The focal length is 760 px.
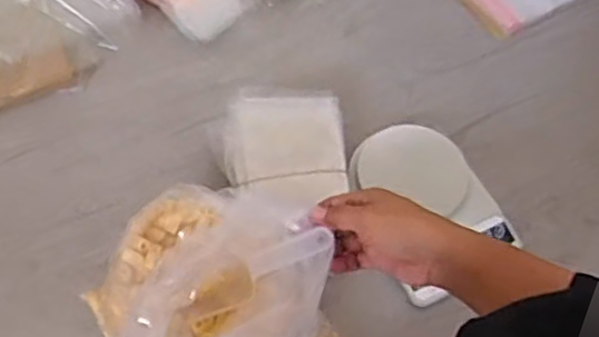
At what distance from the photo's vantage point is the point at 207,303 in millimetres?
656

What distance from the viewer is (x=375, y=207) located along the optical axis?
24.00 inches

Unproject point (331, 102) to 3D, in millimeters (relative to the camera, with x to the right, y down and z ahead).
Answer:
(34, -70, 808)

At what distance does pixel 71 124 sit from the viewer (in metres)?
0.852

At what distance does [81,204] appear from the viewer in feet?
2.654

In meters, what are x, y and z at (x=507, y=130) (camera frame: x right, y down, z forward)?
(0.238, -0.044, 0.876)

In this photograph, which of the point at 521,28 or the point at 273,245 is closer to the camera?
the point at 273,245

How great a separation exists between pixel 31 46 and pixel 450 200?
1.595 feet

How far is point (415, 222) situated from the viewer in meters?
0.597

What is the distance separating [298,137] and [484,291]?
0.906 feet

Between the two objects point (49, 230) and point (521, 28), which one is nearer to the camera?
point (49, 230)

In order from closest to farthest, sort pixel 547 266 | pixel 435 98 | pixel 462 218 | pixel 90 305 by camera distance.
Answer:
pixel 547 266 → pixel 90 305 → pixel 462 218 → pixel 435 98

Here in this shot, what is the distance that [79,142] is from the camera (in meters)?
0.844

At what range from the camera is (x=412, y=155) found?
0.820 metres

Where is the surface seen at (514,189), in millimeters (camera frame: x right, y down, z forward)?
(234, 23, 829)

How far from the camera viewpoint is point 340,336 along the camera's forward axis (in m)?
0.737

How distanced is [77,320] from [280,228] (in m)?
0.239

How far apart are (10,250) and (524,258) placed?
0.510 meters

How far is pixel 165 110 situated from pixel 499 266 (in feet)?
1.453

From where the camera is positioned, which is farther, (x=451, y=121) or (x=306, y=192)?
(x=451, y=121)

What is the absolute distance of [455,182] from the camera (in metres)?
0.811

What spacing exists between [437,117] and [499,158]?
0.085 m

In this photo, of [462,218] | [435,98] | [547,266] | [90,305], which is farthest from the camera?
[435,98]
